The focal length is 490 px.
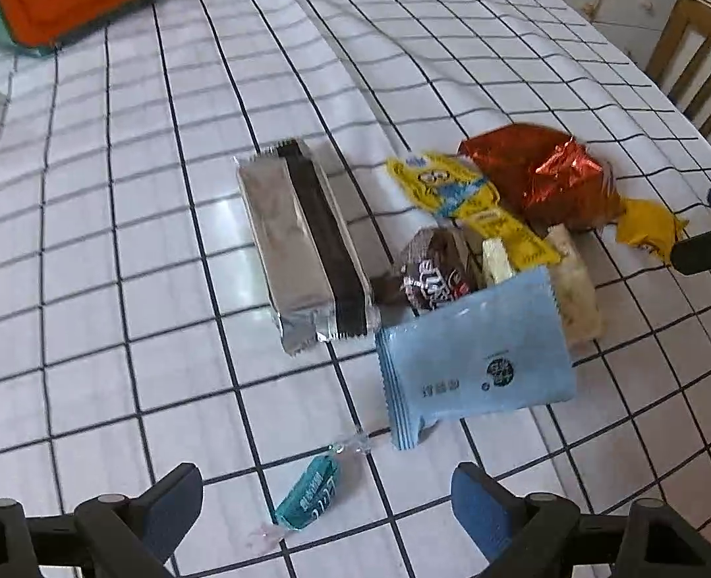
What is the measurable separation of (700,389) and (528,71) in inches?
11.57

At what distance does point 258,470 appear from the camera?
0.197 metres

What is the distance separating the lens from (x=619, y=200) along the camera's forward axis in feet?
0.924

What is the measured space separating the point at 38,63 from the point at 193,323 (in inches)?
12.94

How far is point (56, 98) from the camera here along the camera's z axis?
0.319 metres

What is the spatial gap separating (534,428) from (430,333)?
0.232ft

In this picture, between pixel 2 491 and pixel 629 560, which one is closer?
pixel 629 560

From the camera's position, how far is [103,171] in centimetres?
27.9

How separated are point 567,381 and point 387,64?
0.927ft

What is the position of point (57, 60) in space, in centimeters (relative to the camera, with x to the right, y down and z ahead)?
(-25.9, -21.5, 34.8)

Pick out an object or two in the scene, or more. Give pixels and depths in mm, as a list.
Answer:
- red bag (544, 175): 257 mm
- blue packet (475, 360): 199 mm
- silver bar (304, 248): 233 mm
- teal candy (308, 498): 181 mm
- white checked tablecloth (83, 258): 244 mm

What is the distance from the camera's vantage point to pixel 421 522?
0.191m

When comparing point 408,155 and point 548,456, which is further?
point 408,155

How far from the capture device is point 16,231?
0.250 meters

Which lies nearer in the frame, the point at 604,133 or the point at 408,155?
the point at 408,155

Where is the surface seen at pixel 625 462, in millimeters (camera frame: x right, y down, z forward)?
(140, 84, 214)

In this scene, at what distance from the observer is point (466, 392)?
7.66 inches

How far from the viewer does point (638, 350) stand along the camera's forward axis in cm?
24.9
